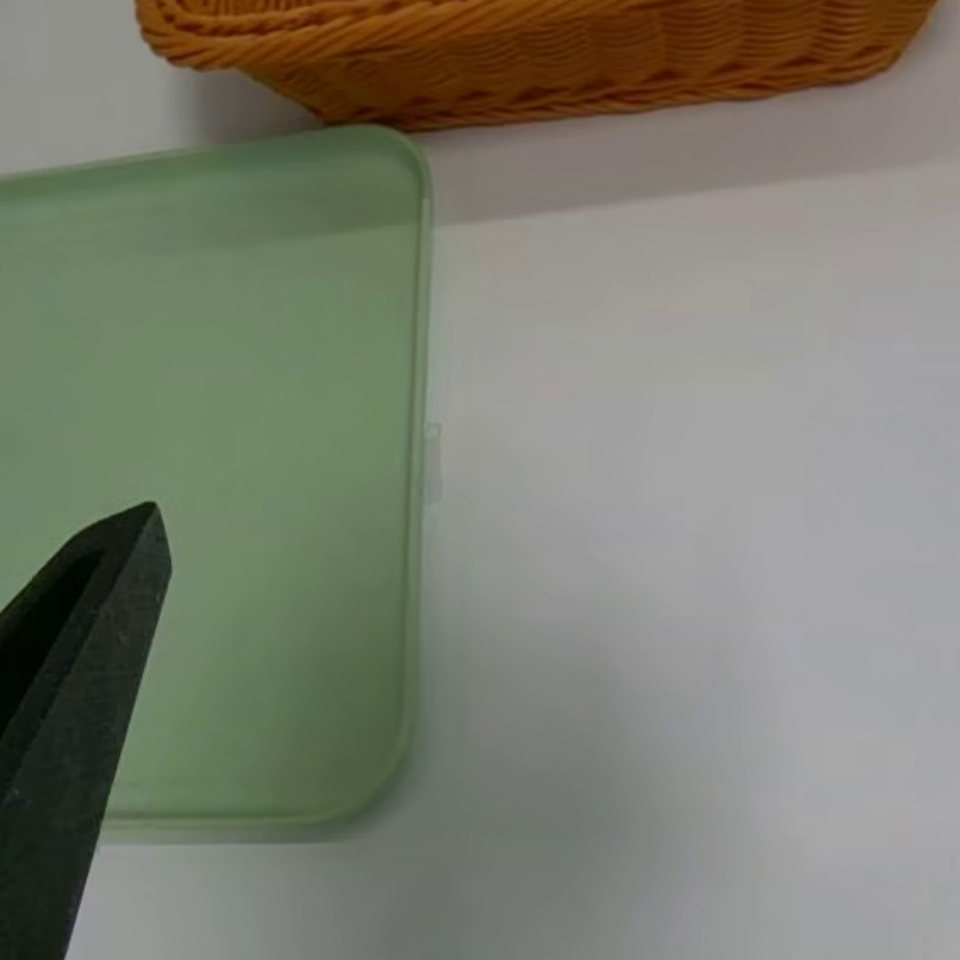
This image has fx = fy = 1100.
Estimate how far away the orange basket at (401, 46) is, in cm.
37.5
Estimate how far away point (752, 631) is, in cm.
33.8
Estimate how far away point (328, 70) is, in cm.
37.6
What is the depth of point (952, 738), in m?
0.314
